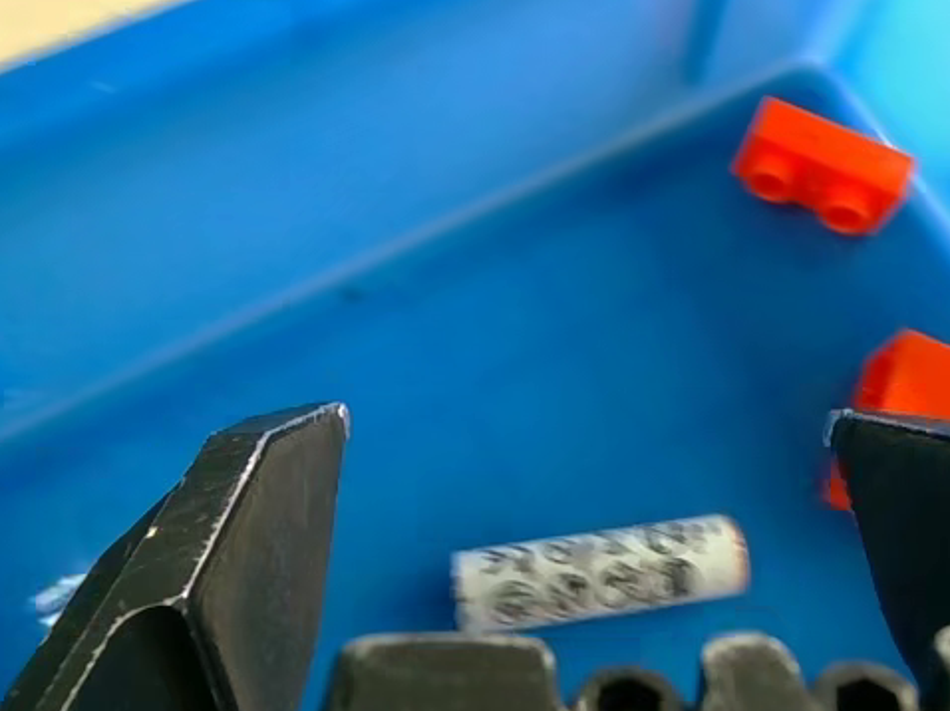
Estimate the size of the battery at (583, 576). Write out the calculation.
Physical size ≈ 4.9 cm
Edges: (453, 595), (748, 553)
Apparent size = √((748 - 453)² + (595 - 553)²) = 298 px
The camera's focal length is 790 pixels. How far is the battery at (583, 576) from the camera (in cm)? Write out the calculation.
Depth = focal length × physical size / apparent size = 790 × 4.9 / 298 = 13.0 cm
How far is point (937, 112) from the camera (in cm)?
15.2
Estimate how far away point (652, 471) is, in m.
0.14
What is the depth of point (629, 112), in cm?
15.7
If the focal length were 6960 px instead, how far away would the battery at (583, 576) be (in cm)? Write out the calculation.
Depth = focal length × physical size / apparent size = 6960 × 4.9 / 298 = 114.4 cm
